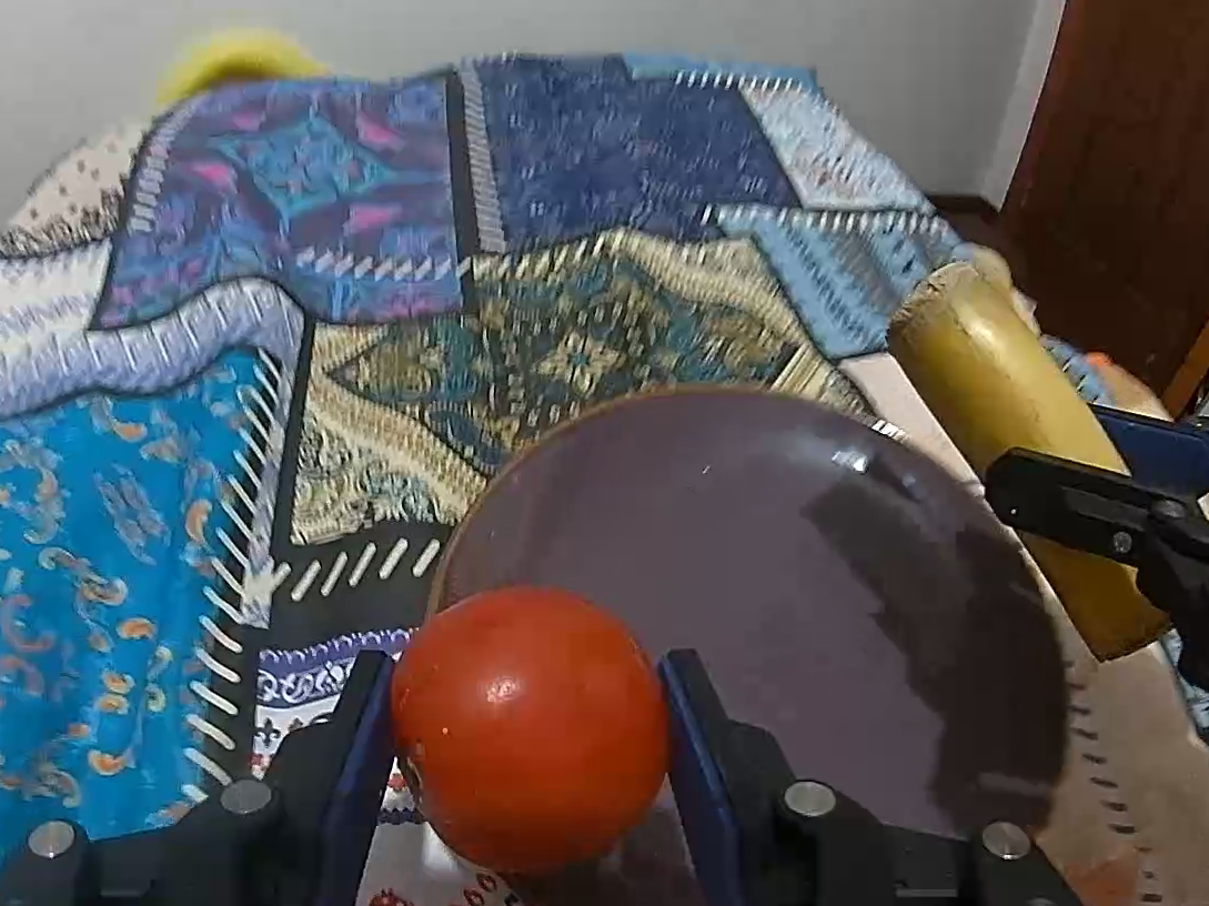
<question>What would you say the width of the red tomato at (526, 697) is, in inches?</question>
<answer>roughly 1.6 in</answer>
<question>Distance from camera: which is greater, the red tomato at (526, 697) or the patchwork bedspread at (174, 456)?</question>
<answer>the patchwork bedspread</answer>
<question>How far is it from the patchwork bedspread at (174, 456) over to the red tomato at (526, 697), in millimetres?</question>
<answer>roughly 195 mm</answer>
